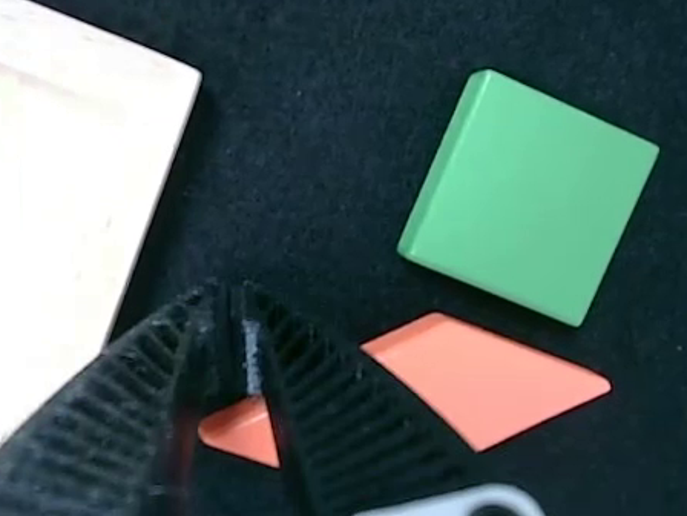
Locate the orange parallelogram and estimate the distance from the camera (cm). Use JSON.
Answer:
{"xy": [488, 380], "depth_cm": 13.0}

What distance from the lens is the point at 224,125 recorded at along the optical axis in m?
0.122

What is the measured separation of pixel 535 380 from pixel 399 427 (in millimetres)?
46

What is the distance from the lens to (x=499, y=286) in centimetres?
12.8

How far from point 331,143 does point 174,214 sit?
0.031 metres

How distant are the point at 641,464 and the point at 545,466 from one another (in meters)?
0.021

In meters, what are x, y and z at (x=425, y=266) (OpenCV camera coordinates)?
(0.015, 0.002, 0.134)

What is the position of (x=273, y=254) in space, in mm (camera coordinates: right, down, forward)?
(-13, -1, 128)

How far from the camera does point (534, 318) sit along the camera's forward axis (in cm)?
14.0

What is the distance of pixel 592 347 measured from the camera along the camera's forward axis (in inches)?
5.64

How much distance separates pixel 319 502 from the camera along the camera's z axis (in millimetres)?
85

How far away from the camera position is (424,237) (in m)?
0.124

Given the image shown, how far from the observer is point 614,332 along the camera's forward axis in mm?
144

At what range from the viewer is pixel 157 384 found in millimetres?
101

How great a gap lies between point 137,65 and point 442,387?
78mm
